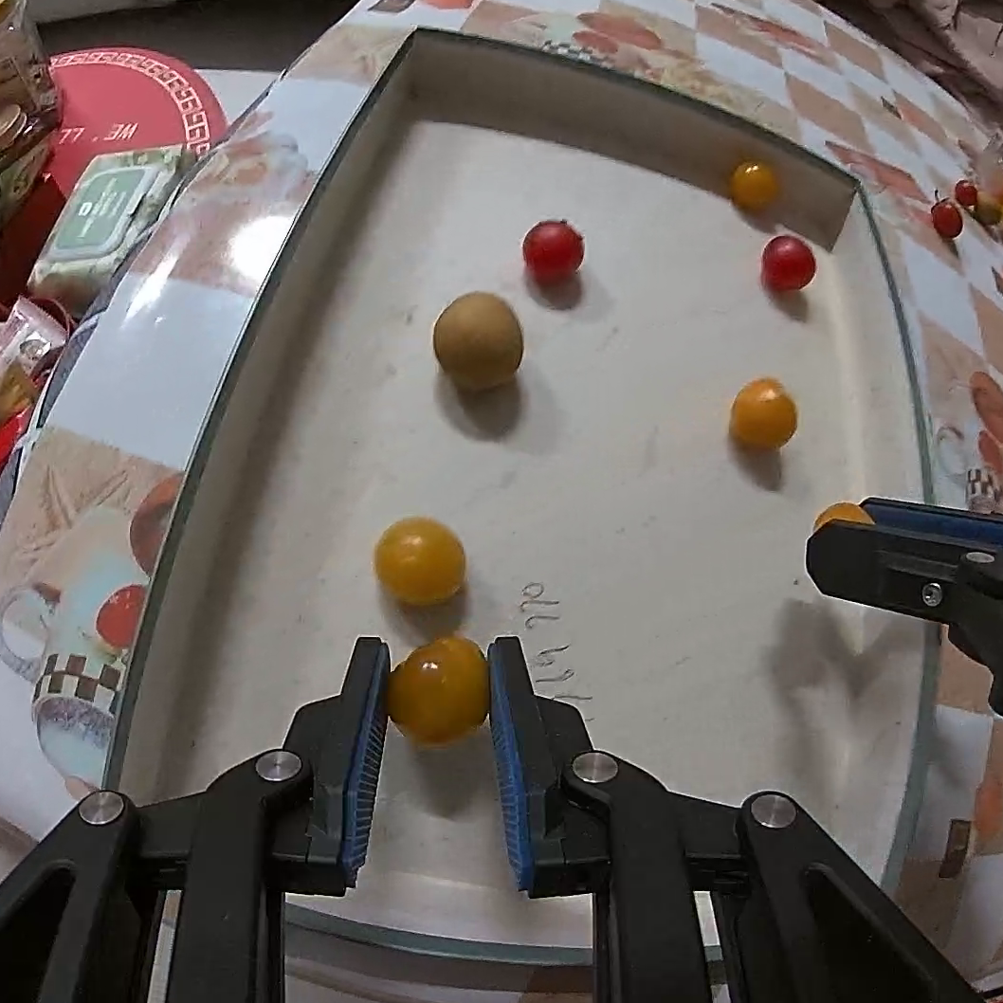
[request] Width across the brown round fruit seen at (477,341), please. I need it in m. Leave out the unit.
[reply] 0.024
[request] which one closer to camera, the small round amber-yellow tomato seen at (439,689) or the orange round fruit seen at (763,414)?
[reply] small round amber-yellow tomato
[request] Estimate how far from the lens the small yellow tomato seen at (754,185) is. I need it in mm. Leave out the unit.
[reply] 195
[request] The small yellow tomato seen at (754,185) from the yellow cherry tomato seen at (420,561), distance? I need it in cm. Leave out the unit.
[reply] 21.1
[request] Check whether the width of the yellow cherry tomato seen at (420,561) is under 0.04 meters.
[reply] yes
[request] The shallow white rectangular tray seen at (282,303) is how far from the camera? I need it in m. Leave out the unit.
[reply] 0.148
